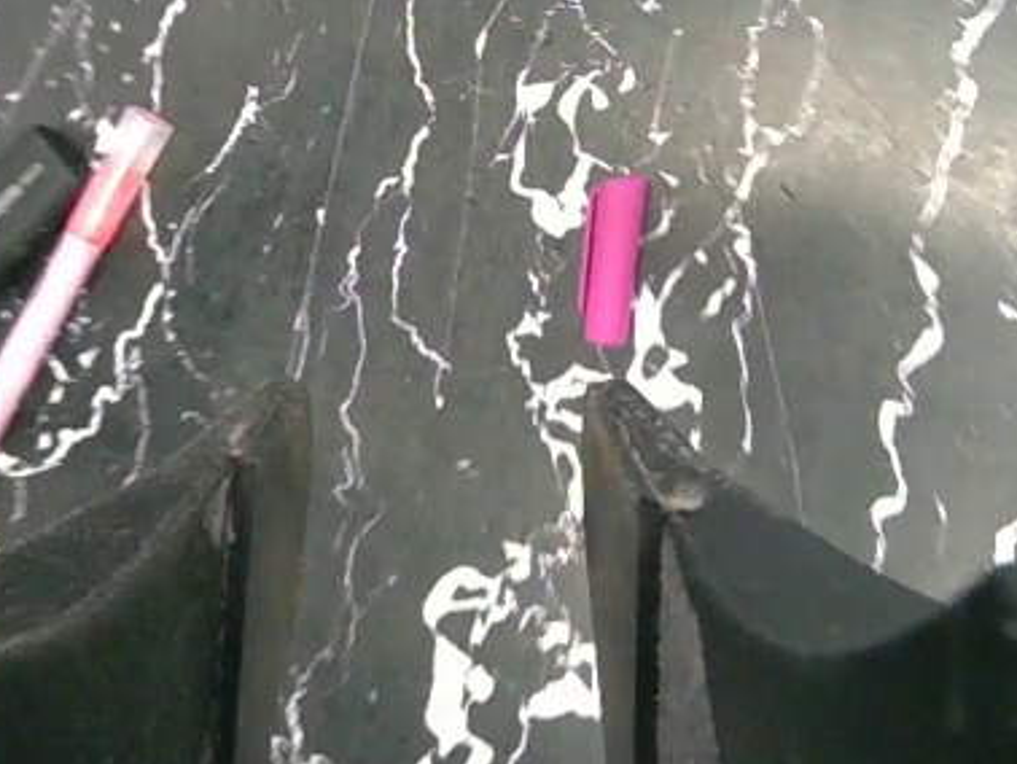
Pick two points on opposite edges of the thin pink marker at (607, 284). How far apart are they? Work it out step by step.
Physical size: about 4.2 cm
Endpoints: (600, 346), (620, 177)
Apparent size = sqrt((620 - 600)^2 + (346 - 177)^2) = 170 px
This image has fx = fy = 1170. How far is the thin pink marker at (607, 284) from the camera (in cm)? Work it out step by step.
Distance from the camera = focal length * physical size / apparent size = 1170 * 4.2 / 170 = 28.9 cm
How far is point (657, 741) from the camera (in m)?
0.08
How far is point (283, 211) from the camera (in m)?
0.32
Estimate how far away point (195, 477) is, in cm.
10.6
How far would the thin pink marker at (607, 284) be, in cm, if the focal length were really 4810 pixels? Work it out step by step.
Distance from the camera = focal length * physical size / apparent size = 4810 * 4.2 / 170 = 118.8 cm
